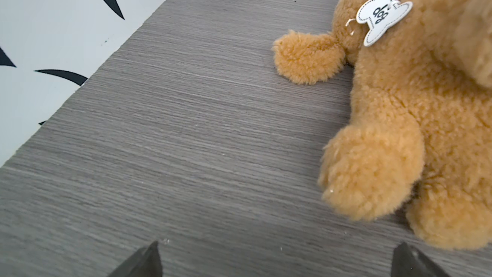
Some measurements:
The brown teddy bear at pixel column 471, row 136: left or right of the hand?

Easy: right.

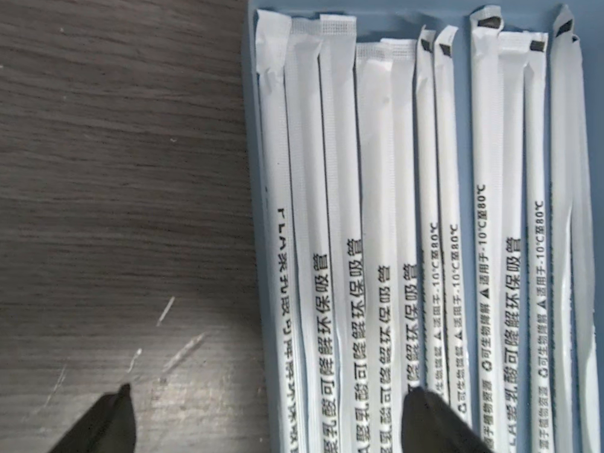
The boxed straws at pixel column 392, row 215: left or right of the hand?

Easy: right.

